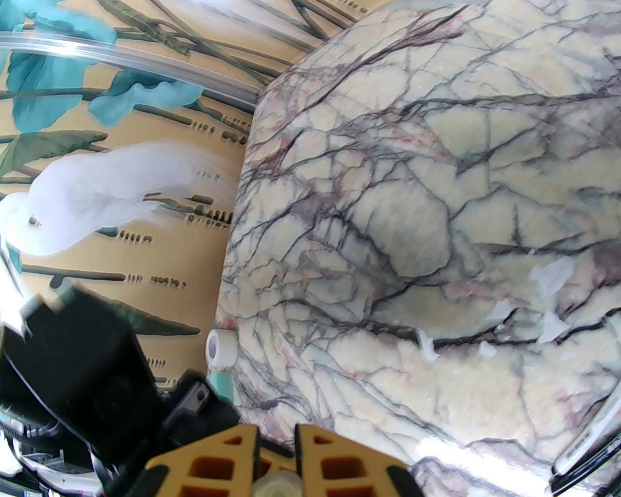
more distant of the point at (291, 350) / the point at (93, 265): The point at (93, 265)
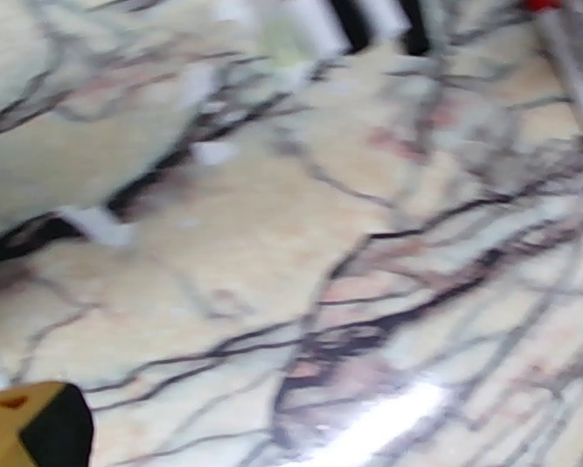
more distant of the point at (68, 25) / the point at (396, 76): The point at (396, 76)
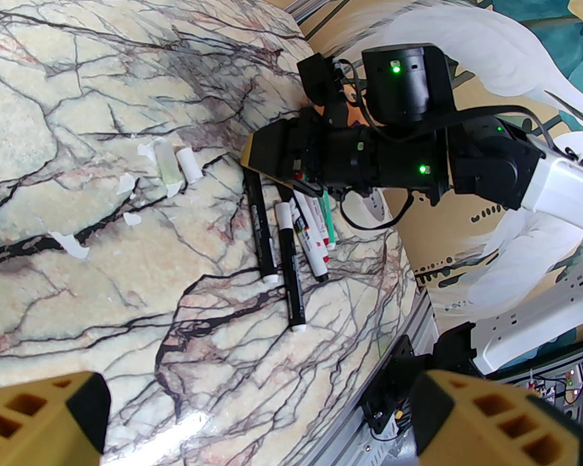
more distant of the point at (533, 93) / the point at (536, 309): The point at (533, 93)
